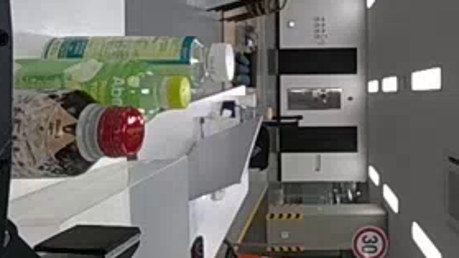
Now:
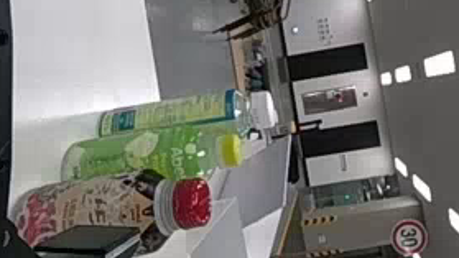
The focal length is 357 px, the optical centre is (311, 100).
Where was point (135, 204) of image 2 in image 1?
[56, 119]
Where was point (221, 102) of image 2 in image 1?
[178, 46]
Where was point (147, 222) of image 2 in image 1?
[66, 140]
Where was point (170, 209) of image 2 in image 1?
[94, 132]
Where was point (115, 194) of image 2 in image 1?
[37, 106]
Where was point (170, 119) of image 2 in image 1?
[122, 54]
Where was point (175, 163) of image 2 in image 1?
[114, 93]
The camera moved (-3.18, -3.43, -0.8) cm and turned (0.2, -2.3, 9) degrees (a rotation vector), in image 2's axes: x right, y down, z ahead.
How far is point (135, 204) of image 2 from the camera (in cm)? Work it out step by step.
Match in image 1: (56, 119)
Lens distortion: small
With the camera's turn undone = (56, 119) rotated by (-0.2, 2.3, -9) degrees = (83, 157)
Shift in x = 83 − 135 = -52 px
Pixels from centre = 83 − 311 = -228 px
Depth = (focal length × move right − pixels from centre × move ahead) / shift = (357 × (-3.18) − (-228) × (-0.8)) / (-52) = (-1135.26 − 182.4) / (-52) = -1317.66 / (-52) = 25.3 cm
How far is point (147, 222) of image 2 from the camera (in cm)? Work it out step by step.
Match in image 1: (66, 140)
Lens distortion: small
With the camera's turn undone = (66, 140) rotated by (-0.2, 2.3, -9) degrees = (95, 176)
Shift in x = 95 − 147 = -52 px
Pixels from centre = 95 − 311 = -216 px
Depth = (focal length × move right − pixels from centre × move ahead) / shift = (357 × (-3.18) − (-216) × (-0.8)) / (-52) = (-1135.26 − 172.8) / (-52) = -1308.06 / (-52) = 25.2 cm
